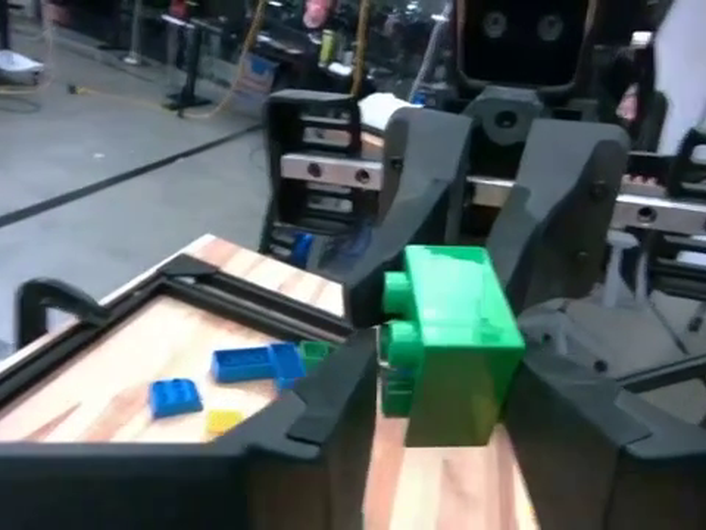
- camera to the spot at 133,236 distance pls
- 8.1 feet.
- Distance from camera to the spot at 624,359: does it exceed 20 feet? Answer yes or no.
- No.
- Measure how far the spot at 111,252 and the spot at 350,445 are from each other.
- 8.1 feet.
